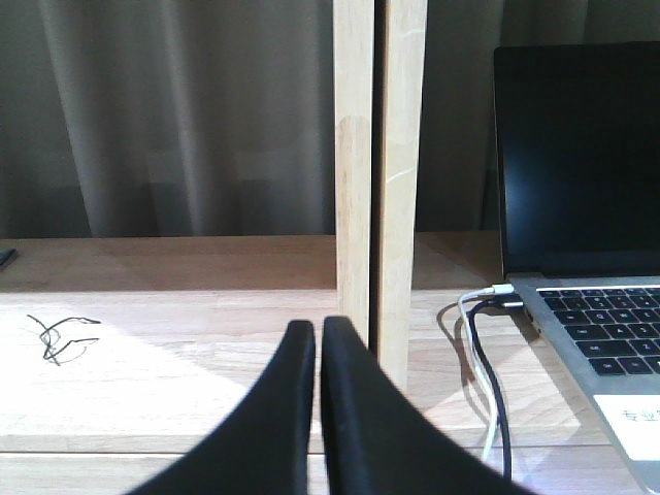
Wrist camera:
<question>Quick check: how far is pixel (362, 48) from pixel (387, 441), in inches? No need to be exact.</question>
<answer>About 8 in</answer>
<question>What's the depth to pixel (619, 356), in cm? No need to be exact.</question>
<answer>About 37 cm</answer>
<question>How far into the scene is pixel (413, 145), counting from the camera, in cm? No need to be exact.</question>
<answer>About 26 cm</answer>
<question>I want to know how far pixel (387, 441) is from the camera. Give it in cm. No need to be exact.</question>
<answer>About 7 cm</answer>
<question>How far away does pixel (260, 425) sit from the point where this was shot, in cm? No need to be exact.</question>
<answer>About 7 cm</answer>
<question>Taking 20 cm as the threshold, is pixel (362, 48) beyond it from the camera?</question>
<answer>Yep</answer>
